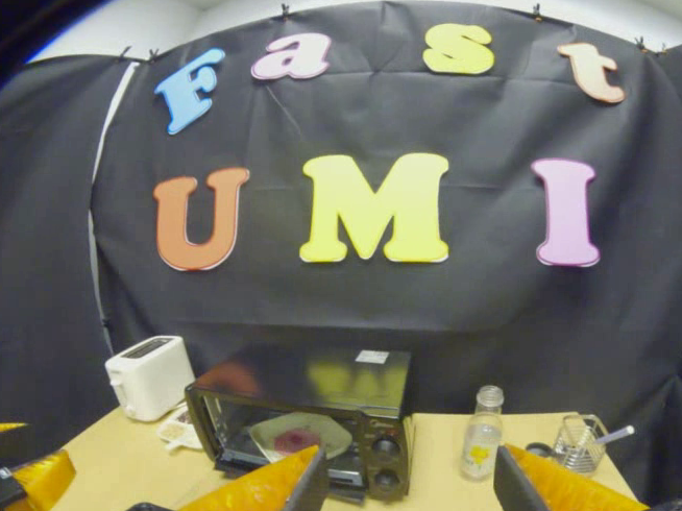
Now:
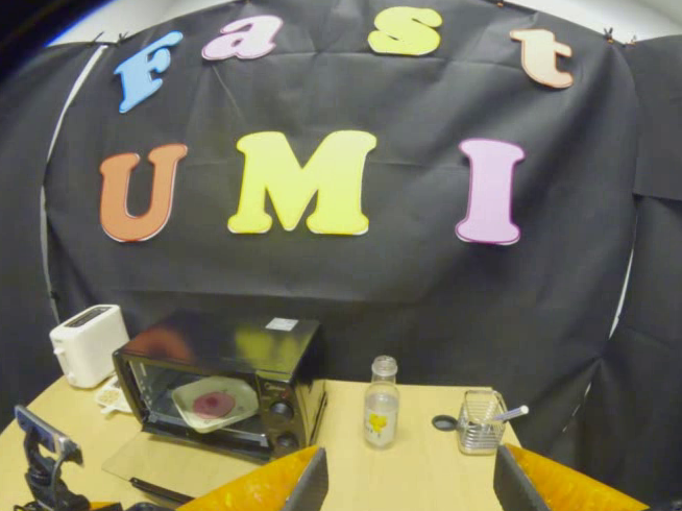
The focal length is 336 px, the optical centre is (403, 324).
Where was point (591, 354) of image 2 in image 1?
[668, 371]
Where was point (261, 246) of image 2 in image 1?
[335, 275]
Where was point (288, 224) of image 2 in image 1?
[364, 252]
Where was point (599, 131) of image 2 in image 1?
[655, 145]
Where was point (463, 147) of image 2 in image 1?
[535, 168]
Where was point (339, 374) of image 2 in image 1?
[430, 407]
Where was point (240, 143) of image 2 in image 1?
[306, 167]
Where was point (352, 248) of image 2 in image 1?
[433, 275]
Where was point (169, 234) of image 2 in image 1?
[235, 262]
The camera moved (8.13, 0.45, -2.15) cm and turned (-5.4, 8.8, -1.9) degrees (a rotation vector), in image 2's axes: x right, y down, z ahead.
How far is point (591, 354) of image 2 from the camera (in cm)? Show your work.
In image 1: (668, 371)
Lens distortion: too large to triangulate
Depth by eye ≈ 89.0 cm
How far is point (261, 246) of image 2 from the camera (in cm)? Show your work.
In image 1: (335, 275)
Lens distortion: too large to triangulate
Depth by eye ≈ 75.0 cm
